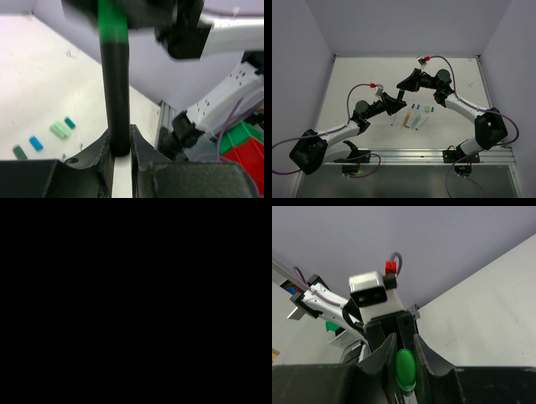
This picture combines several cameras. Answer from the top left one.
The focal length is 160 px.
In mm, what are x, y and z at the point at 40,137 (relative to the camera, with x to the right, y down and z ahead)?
(-200, 79, 339)

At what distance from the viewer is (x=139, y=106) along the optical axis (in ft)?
2.147

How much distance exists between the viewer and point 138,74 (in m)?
0.762

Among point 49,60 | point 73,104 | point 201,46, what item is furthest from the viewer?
point 49,60

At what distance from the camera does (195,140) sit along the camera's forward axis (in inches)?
17.36

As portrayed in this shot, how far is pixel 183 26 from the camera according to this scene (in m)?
0.214

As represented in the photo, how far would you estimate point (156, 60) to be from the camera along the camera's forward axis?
71.4cm

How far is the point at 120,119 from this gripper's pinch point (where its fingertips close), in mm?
53

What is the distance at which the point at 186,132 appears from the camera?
44.0cm

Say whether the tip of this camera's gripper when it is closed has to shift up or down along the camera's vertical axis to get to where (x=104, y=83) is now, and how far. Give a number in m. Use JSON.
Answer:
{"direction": "up", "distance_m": 0.034}

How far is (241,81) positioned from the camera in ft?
1.189

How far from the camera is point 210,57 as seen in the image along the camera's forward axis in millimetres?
659

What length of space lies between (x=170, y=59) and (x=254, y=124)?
988 millimetres

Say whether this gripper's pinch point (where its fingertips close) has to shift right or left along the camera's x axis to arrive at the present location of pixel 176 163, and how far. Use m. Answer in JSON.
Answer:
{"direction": "right", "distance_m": 0.017}

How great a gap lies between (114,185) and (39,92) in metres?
0.300

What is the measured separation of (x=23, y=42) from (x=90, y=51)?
0.929 ft

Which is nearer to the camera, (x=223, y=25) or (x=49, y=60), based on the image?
(x=223, y=25)

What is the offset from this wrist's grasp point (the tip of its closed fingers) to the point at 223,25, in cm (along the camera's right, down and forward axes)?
(14.5, -13.8, 9.5)

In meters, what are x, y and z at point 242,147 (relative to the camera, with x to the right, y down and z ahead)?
(0.434, 0.189, 0.637)

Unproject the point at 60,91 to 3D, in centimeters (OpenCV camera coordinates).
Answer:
(-21.6, -2.5, 46.6)

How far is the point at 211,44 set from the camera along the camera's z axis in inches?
9.85

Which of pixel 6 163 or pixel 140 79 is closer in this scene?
pixel 6 163

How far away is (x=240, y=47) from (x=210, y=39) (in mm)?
77

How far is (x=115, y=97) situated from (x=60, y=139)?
0.325 meters

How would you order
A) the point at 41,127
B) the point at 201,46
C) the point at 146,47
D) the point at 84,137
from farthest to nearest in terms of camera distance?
the point at 146,47 > the point at 84,137 > the point at 41,127 > the point at 201,46

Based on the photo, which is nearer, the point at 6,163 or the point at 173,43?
the point at 6,163

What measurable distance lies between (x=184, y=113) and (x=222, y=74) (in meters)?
0.344
